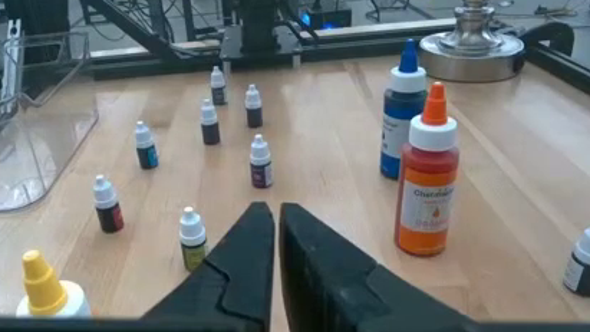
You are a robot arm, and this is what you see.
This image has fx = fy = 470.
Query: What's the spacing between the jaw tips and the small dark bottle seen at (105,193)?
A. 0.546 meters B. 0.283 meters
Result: B
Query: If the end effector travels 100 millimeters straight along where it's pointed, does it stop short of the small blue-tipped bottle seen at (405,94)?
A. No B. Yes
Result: B
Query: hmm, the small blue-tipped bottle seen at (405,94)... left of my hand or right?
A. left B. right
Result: B
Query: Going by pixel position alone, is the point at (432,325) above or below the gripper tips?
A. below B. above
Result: A
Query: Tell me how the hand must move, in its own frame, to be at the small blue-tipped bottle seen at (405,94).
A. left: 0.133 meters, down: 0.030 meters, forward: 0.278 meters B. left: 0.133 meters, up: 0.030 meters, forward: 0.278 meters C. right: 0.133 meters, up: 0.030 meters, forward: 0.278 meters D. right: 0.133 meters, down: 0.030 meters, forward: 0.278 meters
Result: D
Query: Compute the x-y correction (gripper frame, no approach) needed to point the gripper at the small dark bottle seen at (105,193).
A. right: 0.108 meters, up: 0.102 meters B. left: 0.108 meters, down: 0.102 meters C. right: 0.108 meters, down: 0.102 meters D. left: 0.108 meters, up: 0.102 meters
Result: B
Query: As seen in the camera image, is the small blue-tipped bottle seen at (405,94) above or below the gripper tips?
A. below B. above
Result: B
